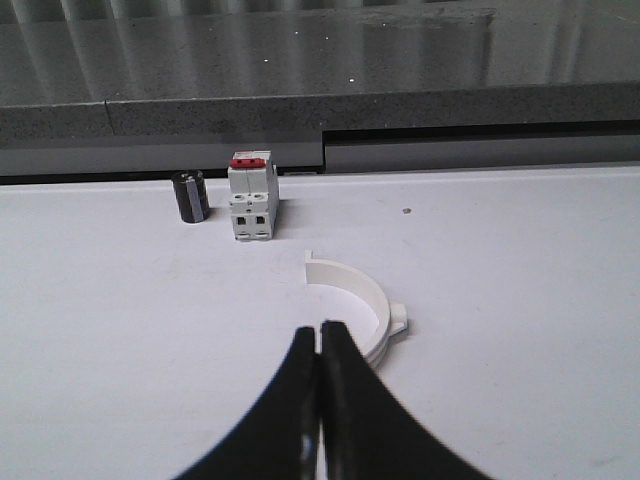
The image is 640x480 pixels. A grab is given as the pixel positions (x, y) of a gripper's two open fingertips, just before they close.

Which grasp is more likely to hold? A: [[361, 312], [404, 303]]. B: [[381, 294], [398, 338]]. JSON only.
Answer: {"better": "A", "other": "too_narrow"}

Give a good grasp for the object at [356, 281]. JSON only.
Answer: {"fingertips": [[354, 306], [389, 293]]}

